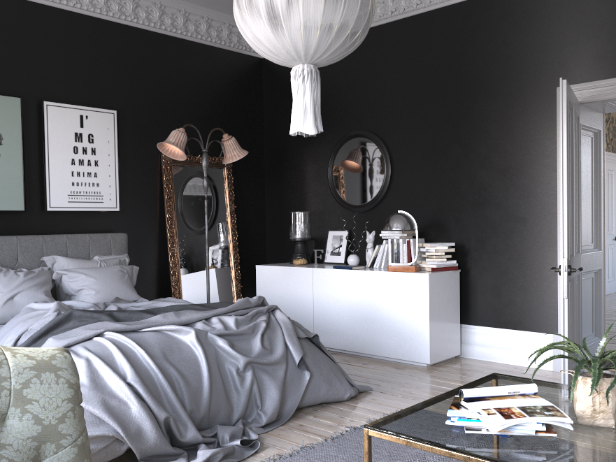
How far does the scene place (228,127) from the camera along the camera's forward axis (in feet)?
25.4

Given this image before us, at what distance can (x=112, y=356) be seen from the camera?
3725 millimetres

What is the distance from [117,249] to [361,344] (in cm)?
269

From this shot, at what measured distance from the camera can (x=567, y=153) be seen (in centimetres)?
443

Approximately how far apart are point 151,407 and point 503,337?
141 inches

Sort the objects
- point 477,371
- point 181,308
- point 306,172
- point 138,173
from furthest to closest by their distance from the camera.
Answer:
point 306,172, point 138,173, point 477,371, point 181,308

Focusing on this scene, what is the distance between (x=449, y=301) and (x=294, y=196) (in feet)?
8.74

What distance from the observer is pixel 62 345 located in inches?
148

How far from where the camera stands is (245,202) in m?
7.91

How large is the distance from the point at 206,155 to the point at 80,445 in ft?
15.9

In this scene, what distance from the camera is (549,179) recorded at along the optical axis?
217 inches

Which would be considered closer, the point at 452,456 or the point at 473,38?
the point at 452,456

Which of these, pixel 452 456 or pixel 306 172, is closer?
pixel 452 456

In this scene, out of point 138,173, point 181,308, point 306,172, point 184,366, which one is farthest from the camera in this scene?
point 306,172

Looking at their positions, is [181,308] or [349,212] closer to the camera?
[181,308]

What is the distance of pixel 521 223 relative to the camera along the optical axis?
5715 mm

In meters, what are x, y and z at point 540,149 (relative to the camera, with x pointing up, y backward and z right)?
(0.74, -5.58, 2.11)

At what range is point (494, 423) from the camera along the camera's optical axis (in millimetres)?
2152

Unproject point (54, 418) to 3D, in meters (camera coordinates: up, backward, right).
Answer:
(-0.59, -1.97, -0.80)

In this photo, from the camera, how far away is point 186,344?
4.09 m

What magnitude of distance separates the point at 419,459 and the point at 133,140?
15.6 feet

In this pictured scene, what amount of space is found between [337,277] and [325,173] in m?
1.52

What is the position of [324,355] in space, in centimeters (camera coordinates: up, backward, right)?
(-97, -479, 13)
